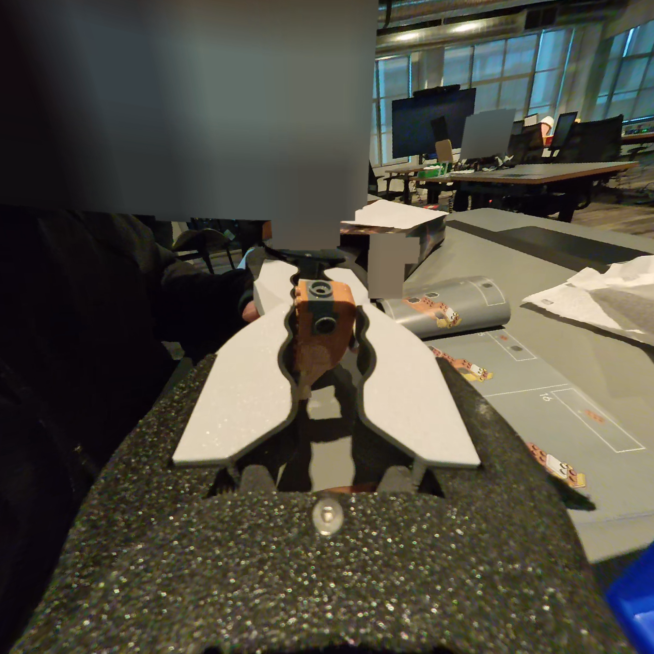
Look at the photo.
[request] Is point (433, 560) more than 100 mm from where the picture was taken? Reply YES or NO.
[reply] NO
[request] If you stretched a string from point (529, 516) straight to point (455, 234), how long would it be? Measure in mm.
[reply] 710
[request] What is the distance between the camera and point (455, 234)? Measure in mm.
[reply] 657
[request] Let me know the depth of point (529, 516). Measure in mm.
[reply] 54
